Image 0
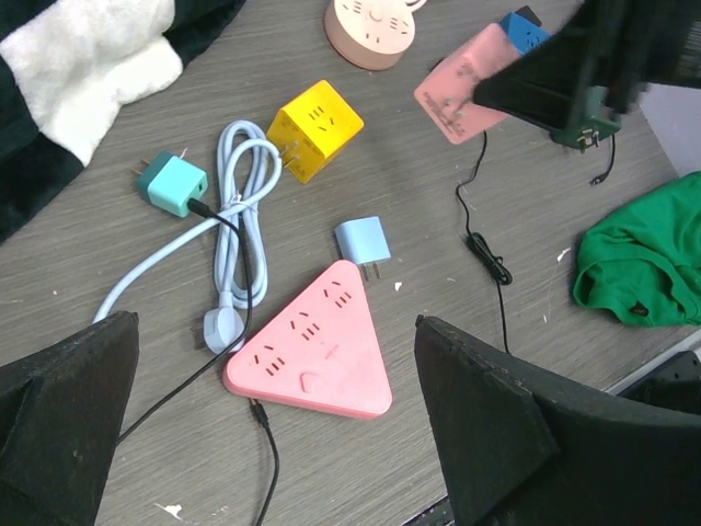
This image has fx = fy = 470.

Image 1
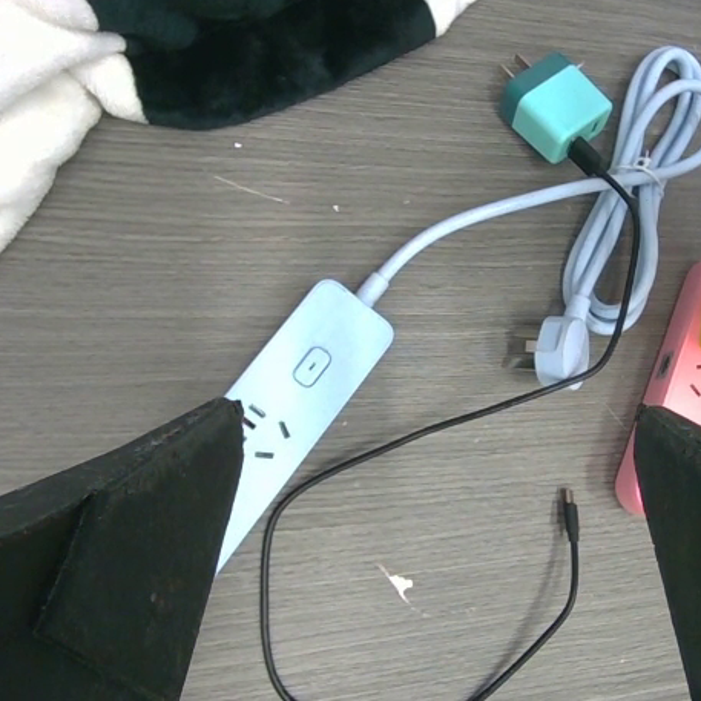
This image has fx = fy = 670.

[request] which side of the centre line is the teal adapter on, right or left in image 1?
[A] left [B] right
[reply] [B] right
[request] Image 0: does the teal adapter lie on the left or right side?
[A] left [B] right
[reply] [A] left
